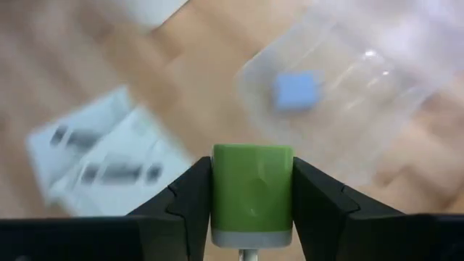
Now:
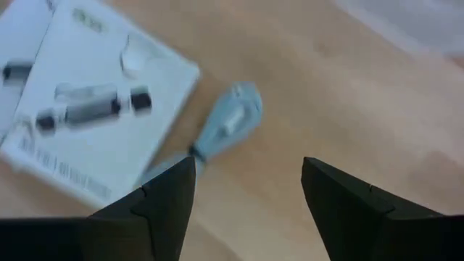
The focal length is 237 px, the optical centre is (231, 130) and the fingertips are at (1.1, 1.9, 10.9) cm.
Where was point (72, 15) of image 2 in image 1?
[131, 125]
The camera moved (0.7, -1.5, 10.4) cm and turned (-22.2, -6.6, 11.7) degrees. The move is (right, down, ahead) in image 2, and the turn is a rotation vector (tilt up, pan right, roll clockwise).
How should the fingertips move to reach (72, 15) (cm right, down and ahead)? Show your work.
Match in image 1: (131, 125)
Lens distortion: small
Corrected for the turn = (131, 125) rotated by (22.2, 6.6, -11.7) degrees = (148, 50)
Shift in x = 148 − 72 = 76 px
Pixels from centre = 148 − 231 = -83 px
Depth = (focal length × move right − pixels from centre × move ahead) ÷ shift = (237 × 0.7 − (-83) × 10.4) ÷ 76 = (165.9 − (-863.2)) ÷ 76 = 1029.1 ÷ 76 = 13.5 cm
Right of the camera = (x − centre x) × depth ÷ focal length = (72 − 231) × 13.5 ÷ 237 = -9.1 cm
Down from the camera = (y − centre y) × depth ÷ focal length = (15 − 130) × 13.5 ÷ 237 = -6.6 cm
From the fingertips = (right, down, depth) − fingertips = (-9.1, -6.6, 13.5) − (1.1, 1.9, 10.9) = (-10.2, -8.5, 2.6) cm
If I closed now, would that point be between the fingertips? no
